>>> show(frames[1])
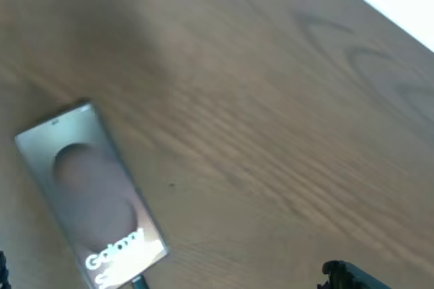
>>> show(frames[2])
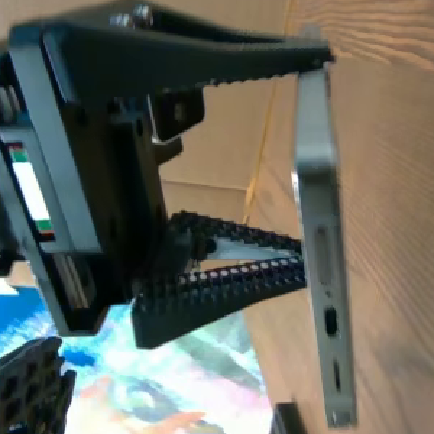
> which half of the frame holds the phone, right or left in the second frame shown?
Right
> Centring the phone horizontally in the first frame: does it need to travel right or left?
Right
